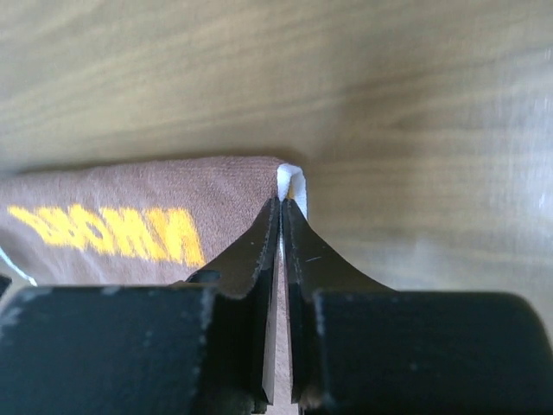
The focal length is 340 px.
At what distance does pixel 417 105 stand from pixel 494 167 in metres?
0.038

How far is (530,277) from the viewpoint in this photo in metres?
0.137

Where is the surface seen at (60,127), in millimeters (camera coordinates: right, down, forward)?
(-151, -51, 227)

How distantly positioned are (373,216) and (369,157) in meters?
0.027

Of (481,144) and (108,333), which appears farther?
(481,144)

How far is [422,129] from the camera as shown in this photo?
0.139 meters

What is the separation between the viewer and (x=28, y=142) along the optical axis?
0.809 feet

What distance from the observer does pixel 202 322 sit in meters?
0.038

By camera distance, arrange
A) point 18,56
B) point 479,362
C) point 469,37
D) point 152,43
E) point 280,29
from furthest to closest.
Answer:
point 18,56
point 152,43
point 280,29
point 469,37
point 479,362

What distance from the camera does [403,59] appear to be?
135 millimetres

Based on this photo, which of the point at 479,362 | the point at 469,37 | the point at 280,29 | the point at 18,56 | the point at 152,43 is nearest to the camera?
the point at 479,362

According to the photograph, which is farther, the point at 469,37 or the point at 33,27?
the point at 33,27

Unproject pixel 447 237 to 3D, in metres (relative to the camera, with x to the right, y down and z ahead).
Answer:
(0.071, 0.014, 0.147)

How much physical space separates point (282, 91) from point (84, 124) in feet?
0.466

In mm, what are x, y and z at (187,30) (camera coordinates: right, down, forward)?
(-48, -85, 167)

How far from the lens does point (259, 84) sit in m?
0.161

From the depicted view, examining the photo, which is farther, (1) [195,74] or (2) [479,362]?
(1) [195,74]

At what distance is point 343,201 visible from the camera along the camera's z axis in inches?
6.32

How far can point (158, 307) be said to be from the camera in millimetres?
38

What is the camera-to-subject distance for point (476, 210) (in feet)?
0.458

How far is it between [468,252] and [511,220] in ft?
0.068

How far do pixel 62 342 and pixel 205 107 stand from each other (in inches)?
6.19

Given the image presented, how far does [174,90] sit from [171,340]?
17.1 cm
